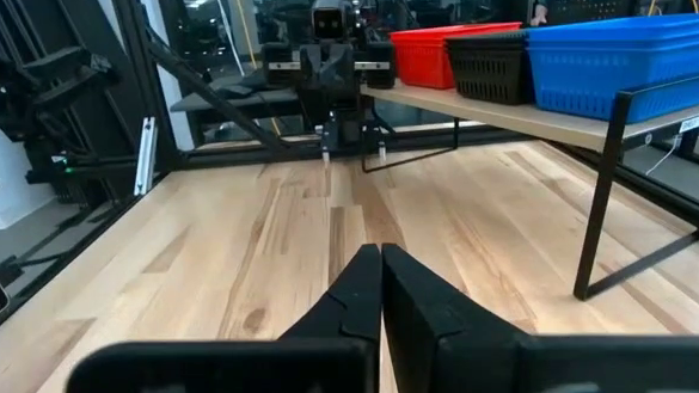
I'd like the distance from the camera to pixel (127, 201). It's about 25 in away.
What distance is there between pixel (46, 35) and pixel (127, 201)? roughly 94 in
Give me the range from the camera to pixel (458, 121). Its depth is about 31 in.
